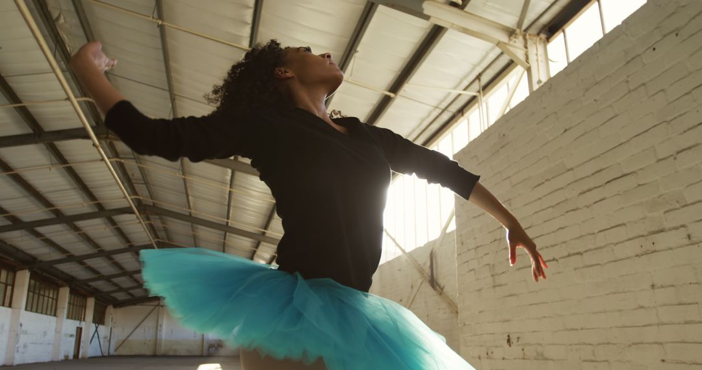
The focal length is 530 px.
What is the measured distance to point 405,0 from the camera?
4.52m

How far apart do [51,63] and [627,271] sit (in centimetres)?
638

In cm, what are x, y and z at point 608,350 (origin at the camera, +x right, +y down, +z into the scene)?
(149, 96, 304)

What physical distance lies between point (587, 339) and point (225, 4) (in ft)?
14.7

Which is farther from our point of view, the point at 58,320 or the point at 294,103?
the point at 58,320

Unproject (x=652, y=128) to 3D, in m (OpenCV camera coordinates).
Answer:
(1.61, -0.30, 2.81)

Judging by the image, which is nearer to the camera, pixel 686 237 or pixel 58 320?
pixel 686 237

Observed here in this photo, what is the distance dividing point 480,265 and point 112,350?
2518 cm

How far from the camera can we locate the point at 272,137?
1045 mm

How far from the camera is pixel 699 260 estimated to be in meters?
2.51

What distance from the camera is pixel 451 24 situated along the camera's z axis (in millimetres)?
4672

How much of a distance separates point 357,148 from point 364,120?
6.21 meters

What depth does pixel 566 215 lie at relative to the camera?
344 cm

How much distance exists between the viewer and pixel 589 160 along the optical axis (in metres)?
3.27

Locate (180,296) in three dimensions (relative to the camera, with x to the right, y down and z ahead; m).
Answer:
(-0.33, 0.22, 1.02)

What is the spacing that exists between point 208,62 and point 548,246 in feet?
15.4

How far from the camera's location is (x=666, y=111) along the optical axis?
8.93 feet

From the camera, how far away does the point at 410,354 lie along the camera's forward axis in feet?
3.05

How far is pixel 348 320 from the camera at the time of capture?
3.02 ft

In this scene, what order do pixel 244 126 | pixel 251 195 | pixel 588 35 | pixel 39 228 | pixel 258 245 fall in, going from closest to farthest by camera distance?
pixel 244 126, pixel 588 35, pixel 251 195, pixel 39 228, pixel 258 245

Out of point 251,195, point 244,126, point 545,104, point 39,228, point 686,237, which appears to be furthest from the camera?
point 39,228

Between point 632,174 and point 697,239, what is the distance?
53cm
